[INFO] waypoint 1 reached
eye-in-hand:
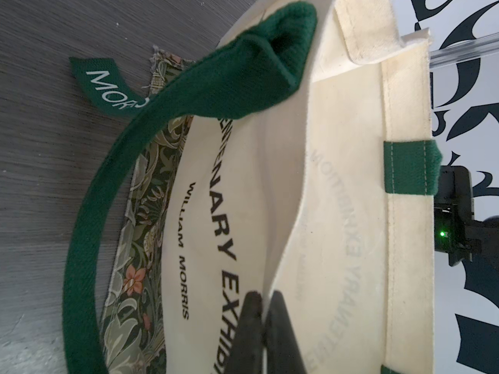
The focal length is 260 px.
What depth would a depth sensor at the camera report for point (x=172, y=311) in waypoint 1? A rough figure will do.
approximately 16 centimeters

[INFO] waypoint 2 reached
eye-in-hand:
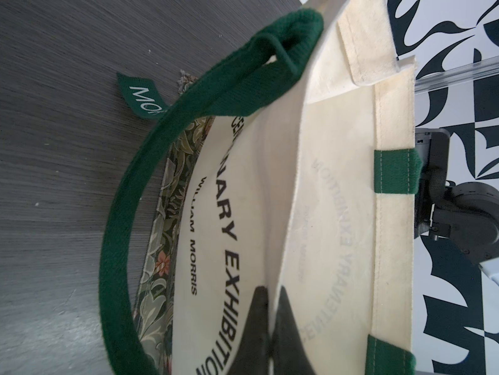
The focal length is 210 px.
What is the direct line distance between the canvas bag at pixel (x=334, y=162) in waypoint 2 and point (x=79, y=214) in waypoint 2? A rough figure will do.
approximately 25 centimeters

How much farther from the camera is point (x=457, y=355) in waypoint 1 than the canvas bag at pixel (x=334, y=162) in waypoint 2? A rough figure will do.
43 centimeters

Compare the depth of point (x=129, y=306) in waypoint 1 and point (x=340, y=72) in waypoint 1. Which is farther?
point (x=129, y=306) in waypoint 1

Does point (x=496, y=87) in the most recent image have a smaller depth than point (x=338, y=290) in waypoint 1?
no

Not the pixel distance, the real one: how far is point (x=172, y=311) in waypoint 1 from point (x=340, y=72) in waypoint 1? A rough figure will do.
approximately 19 centimeters

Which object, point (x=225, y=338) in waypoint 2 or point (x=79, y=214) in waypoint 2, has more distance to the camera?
point (x=79, y=214) in waypoint 2

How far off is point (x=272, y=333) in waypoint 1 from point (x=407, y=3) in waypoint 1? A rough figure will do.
approximately 81 centimeters

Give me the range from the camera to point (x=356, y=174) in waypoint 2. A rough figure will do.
approximately 21 centimeters

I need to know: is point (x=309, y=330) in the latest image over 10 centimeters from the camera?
yes

